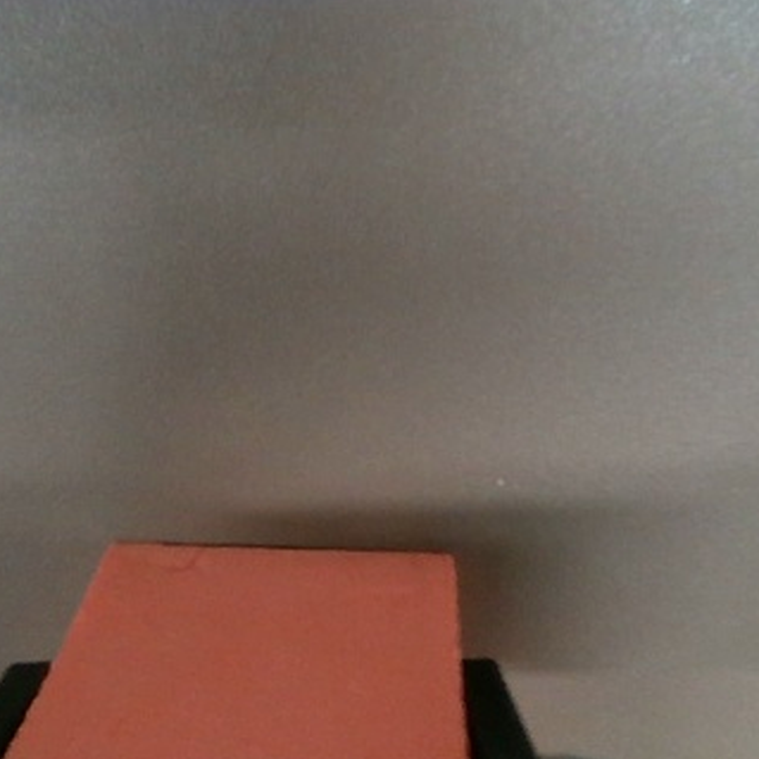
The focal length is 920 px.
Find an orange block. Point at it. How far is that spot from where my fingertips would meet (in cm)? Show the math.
Where the fingertips would meet: at (254, 695), depth ≈ 16.4 cm
Orange block: at (239, 750), depth ≈ 11.8 cm
Ahead = object depth - fingertip depth = 11.8 - 16.4 = -4.6 cm
Right of the fingertips ≈ 0.1 cm
Down from the fingertips ≈ -1.0 cm
Distance = √(ahead² + right² + down²) = √((-4.6)² + 0.1² + (-1.0)²) = 4.7 cm
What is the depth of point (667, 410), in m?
0.145
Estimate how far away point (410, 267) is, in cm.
14.1
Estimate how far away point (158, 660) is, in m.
0.133
